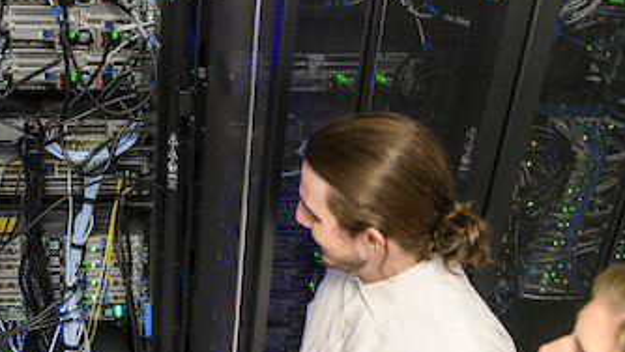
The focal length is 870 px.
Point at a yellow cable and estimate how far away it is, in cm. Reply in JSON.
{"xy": [103, 268], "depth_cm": 179.3}
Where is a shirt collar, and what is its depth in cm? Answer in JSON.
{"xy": [403, 287], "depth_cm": 124.4}
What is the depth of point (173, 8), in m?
1.51
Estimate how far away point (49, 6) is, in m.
1.60
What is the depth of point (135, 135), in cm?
168.5
